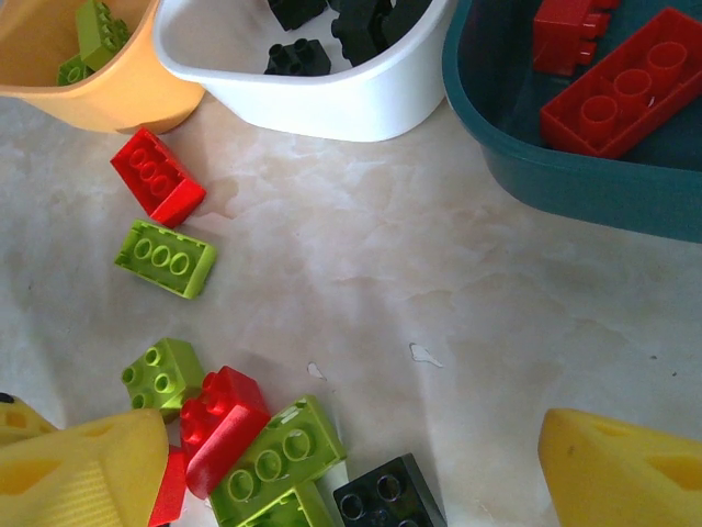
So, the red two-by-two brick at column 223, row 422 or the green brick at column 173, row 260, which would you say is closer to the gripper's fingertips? the red two-by-two brick
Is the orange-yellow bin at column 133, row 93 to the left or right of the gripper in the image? left
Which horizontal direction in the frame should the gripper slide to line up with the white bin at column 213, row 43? left
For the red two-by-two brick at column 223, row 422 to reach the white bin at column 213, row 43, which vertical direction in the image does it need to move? up
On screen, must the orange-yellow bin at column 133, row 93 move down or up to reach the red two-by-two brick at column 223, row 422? down
